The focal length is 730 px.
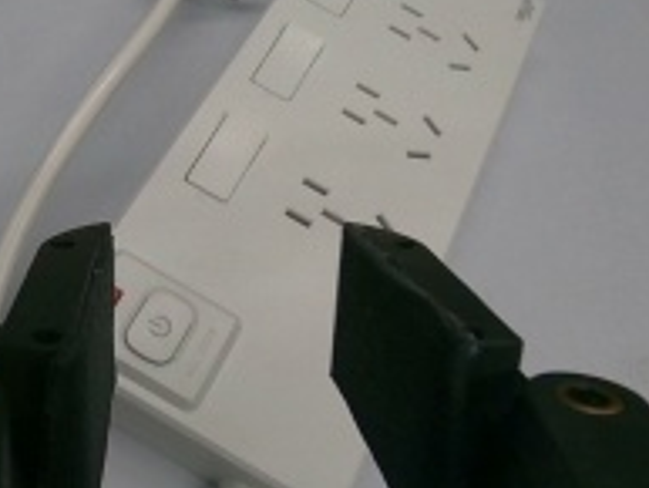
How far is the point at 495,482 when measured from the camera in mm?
84

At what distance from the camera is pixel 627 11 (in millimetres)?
358

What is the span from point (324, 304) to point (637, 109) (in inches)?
7.51

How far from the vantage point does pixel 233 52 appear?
0.879 feet

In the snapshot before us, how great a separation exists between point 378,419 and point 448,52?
19.5 cm

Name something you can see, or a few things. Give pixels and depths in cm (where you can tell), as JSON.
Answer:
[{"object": "power strip", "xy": [324, 193], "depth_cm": 22.0}, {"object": "white cord", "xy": [48, 173]}, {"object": "square power button", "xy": [176, 334], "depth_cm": 18.0}]

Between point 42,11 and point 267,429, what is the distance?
0.17 metres

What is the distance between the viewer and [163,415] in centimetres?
17.3

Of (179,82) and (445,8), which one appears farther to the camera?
(445,8)

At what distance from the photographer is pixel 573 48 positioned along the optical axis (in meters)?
0.33

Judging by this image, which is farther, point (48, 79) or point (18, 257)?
point (48, 79)

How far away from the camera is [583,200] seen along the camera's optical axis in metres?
0.29

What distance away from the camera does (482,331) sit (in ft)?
0.28

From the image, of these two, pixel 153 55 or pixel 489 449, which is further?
pixel 153 55

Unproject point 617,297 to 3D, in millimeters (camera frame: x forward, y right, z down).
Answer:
(277, 99, 19)

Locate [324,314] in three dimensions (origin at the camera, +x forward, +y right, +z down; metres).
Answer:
(0.202, -0.001, 0.019)

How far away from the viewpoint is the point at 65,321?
0.08 m
